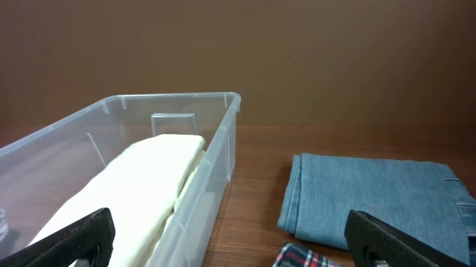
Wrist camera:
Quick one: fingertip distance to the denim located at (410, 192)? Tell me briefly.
Around 30.4 cm, I'd say.
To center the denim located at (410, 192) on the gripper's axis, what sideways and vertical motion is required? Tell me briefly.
Move 21.9 cm to the right and 12.2 cm down.
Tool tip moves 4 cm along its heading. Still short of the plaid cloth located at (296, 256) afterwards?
Yes
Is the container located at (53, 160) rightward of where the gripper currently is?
No
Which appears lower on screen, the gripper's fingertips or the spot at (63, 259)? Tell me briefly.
In the photo, the spot at (63, 259) appears lower than the gripper's fingertips.
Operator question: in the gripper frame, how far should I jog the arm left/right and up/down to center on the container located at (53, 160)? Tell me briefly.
Go 27.2 cm to the left and 11.4 cm down.
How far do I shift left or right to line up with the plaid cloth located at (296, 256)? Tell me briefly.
Approximately 6.0 cm to the right.
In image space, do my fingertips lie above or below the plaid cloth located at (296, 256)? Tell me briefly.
In the image, the fingertips are above the plaid cloth located at (296, 256).
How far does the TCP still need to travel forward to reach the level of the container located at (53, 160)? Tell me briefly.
Roughly 23.2 cm.
